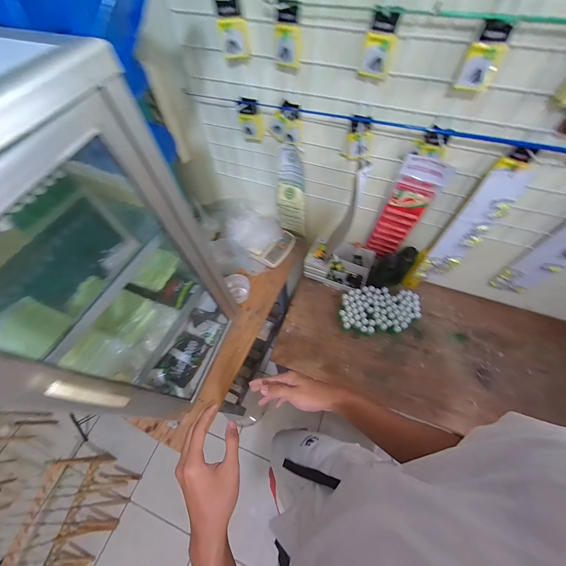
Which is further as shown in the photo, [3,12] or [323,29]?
[323,29]

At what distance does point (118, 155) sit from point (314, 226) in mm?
820

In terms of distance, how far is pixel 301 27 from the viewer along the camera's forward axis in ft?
1.587

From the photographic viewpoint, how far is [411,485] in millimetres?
315

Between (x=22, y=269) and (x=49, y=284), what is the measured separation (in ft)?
0.285

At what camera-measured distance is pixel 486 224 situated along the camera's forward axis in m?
0.658

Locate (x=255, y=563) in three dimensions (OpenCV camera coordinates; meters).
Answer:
(-0.118, 1.216, 1.103)

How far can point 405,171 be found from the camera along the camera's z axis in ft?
2.098

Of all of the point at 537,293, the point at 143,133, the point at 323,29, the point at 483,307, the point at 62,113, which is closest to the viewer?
the point at 62,113

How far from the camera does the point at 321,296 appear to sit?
0.951m

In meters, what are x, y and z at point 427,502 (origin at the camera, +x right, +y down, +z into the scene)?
(0.152, 0.232, 0.269)

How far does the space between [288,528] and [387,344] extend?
22.19 inches

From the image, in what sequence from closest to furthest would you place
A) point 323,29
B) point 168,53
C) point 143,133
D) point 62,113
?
point 62,113 → point 143,133 → point 323,29 → point 168,53

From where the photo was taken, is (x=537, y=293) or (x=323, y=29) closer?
(x=323, y=29)

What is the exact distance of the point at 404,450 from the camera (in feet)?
1.420

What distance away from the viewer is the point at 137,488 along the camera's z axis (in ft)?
4.153

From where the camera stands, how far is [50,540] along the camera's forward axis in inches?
44.73

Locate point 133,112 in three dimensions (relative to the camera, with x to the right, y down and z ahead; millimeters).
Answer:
(-181, -206, 307)

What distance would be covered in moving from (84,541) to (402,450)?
61.55 inches

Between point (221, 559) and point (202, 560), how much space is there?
0.077 ft

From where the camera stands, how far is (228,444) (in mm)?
381

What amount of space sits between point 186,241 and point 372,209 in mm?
568

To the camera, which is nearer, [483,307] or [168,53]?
[168,53]
